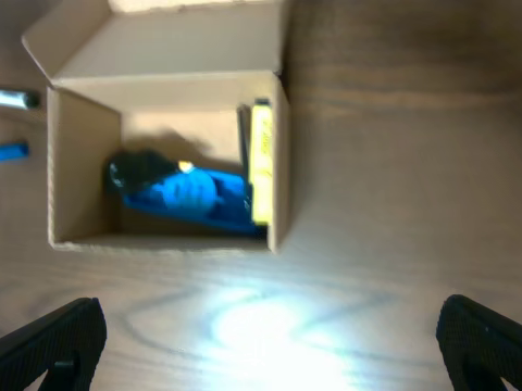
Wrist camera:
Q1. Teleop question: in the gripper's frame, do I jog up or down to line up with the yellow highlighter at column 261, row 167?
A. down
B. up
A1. A

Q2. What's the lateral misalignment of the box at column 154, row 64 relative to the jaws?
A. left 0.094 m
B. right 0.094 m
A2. A

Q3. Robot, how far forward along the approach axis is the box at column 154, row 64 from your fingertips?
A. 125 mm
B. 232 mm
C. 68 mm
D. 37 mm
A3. B

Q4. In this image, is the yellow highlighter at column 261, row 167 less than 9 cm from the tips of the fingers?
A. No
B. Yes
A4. A

